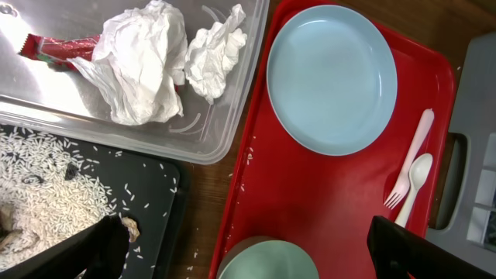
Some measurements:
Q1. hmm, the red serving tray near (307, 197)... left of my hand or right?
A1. right

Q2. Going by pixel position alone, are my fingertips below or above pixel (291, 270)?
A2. above

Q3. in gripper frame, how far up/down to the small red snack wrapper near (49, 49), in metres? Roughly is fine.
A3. 0.05 metres up

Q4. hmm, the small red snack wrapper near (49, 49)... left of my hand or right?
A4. left

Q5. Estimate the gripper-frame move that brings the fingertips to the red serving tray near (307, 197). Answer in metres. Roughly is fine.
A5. 0.08 metres right, 0.13 metres down, 0.19 metres forward

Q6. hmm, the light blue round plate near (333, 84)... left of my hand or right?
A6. right

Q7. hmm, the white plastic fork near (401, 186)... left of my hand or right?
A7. right

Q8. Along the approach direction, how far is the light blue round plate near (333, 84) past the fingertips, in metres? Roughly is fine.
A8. 0.26 metres

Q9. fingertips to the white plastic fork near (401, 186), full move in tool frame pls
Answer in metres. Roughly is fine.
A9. 0.22 metres right, 0.14 metres down, 0.22 metres forward

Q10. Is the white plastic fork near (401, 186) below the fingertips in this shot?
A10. no

